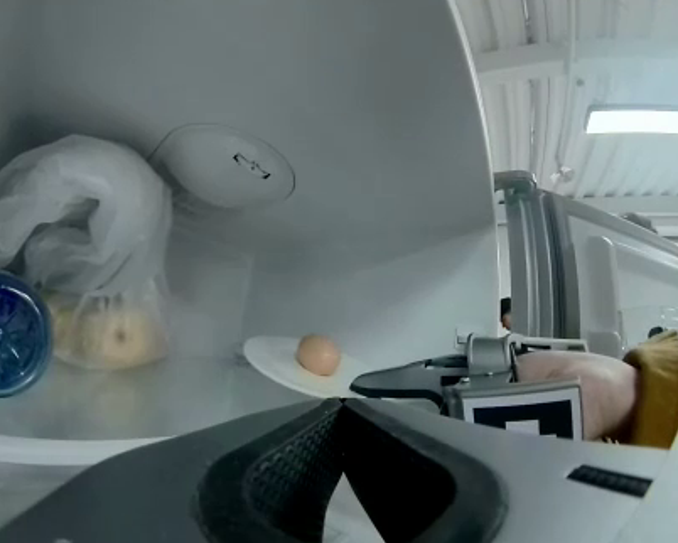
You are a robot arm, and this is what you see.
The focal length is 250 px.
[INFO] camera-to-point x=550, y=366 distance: 128 mm
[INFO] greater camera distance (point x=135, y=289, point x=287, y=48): point x=135, y=289
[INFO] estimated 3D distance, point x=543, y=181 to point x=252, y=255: 2567 mm
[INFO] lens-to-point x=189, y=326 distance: 372 mm
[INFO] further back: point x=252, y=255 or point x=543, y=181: point x=543, y=181
